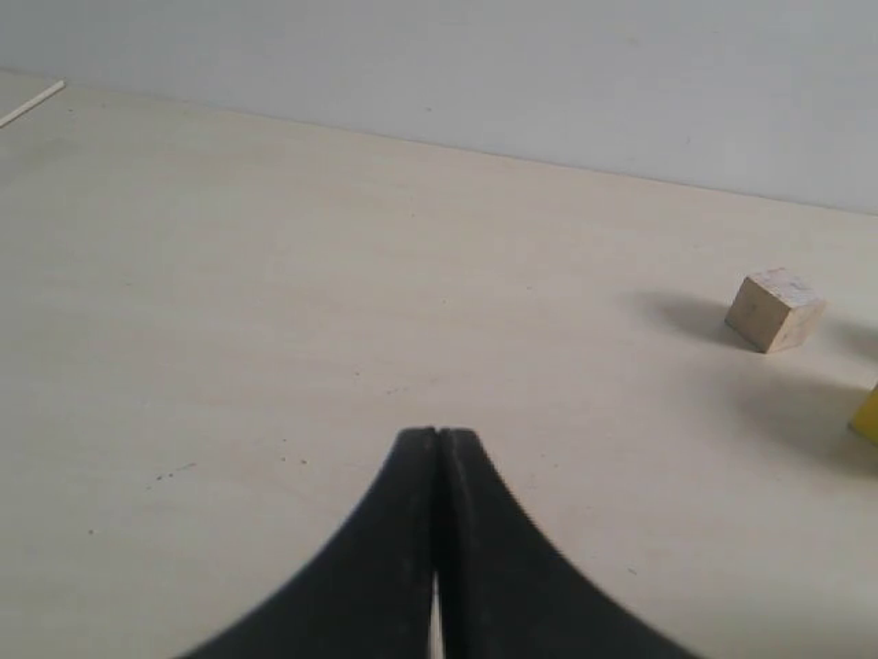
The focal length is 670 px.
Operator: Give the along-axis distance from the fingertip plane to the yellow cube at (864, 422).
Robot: 24.9cm.
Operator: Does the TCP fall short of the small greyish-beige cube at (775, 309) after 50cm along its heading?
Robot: No.
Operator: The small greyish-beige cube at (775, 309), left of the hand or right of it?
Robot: Right.
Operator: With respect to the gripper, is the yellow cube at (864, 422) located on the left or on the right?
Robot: Right.
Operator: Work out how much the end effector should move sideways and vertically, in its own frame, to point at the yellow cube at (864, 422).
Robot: Right: 25.0cm; down: 13.7cm.
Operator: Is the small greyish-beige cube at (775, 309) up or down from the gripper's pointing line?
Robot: Down.
